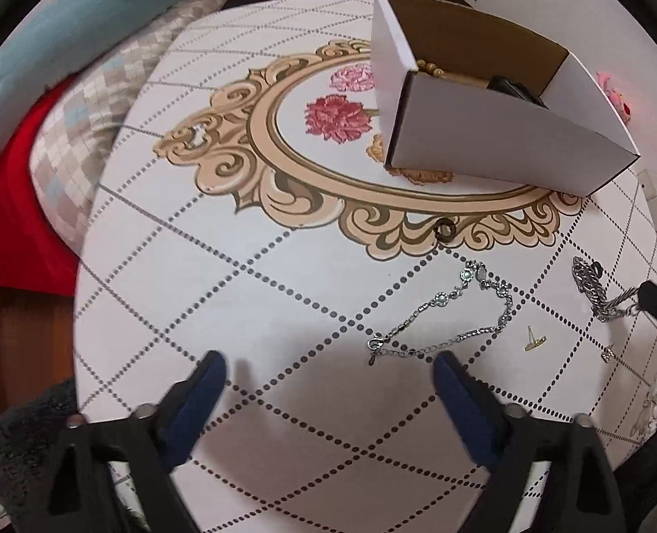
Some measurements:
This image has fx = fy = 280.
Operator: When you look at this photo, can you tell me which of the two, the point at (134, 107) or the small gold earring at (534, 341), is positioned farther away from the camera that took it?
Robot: The point at (134, 107)
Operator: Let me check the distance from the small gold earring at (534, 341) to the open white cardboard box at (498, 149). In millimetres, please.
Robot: 112 mm
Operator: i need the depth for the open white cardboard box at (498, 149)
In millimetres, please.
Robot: 124 mm
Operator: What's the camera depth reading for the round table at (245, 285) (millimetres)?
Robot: 140 mm
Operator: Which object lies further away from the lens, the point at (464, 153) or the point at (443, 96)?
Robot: The point at (464, 153)
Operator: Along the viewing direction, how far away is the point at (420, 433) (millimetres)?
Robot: 118 mm
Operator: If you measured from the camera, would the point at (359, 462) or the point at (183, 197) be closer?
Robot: The point at (359, 462)
